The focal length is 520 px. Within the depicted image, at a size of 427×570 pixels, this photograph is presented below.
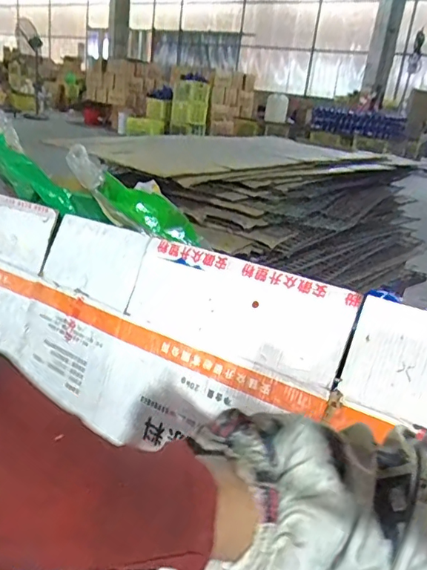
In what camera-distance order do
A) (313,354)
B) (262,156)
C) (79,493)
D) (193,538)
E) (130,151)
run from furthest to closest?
(262,156) > (130,151) > (313,354) > (193,538) > (79,493)

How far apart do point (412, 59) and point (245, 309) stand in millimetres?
1736

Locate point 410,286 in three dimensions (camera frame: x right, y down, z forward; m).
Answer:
(0.853, 0.005, 2.259)

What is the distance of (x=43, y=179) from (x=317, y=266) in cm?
98.1

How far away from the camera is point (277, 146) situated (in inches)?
64.89

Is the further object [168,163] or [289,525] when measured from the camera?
[168,163]

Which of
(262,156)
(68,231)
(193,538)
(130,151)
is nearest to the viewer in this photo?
(193,538)

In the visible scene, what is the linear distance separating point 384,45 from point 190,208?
3.679 ft

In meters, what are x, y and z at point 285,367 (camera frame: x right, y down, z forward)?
(0.107, 0.122, 0.762)

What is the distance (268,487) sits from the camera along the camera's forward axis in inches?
8.49

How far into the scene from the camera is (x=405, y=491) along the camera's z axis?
236 mm

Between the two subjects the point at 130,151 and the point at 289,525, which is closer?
the point at 289,525

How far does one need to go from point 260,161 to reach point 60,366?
899mm

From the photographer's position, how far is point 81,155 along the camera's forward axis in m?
1.04

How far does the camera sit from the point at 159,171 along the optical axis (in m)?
1.33

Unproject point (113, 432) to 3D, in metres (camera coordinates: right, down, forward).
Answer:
(-0.171, 0.252, 0.873)

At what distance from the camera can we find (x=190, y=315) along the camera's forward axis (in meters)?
0.84

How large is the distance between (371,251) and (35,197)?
134.7 cm

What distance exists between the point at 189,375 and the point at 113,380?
0.15 metres

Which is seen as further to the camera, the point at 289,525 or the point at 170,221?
the point at 170,221

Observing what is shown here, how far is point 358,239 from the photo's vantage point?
1.87 m

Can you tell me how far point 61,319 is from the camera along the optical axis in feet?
3.25

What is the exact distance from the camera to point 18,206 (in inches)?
43.27
